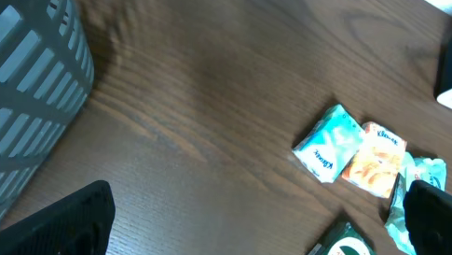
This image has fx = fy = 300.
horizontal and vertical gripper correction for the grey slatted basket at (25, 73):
left by 13 centimetres; up by 1 centimetre
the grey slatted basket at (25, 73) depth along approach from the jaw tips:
8 centimetres
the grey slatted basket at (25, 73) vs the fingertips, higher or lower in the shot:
higher
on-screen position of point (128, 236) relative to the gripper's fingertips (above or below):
below
